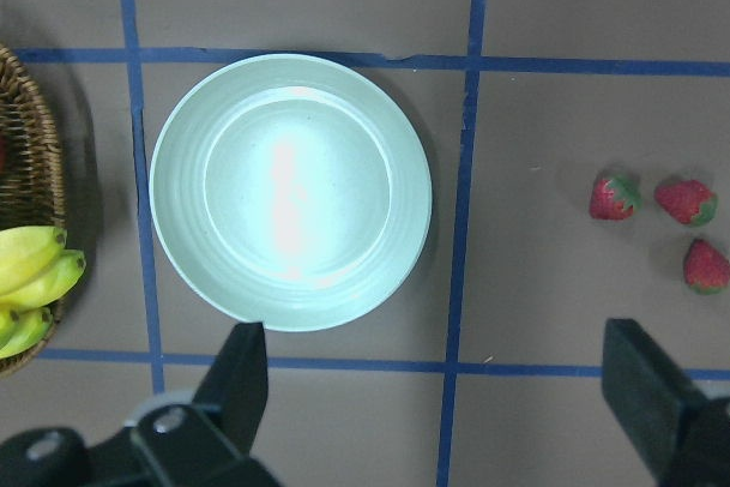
Moving straight along its axis, the tool tip reaches the level of the pale mint plate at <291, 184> after 9.9 inches.
The forward offset of the strawberry at <688, 199> from the gripper's fingertips along the approach axis is 9.2 inches.
With the gripper as reference, the strawberry at <688, 199> sits to the right.
